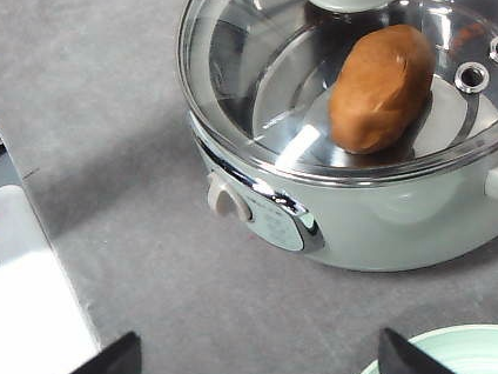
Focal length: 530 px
- Width across the potato, please.
a. 59 mm
b. 95 mm
- a
- How far does the potato lie from the point of view of this shot?
a. 327 mm
b. 528 mm
- a
- How big is the potato along its longest side?
a. 88 mm
b. 176 mm
c. 44 mm
d. 22 mm
- a
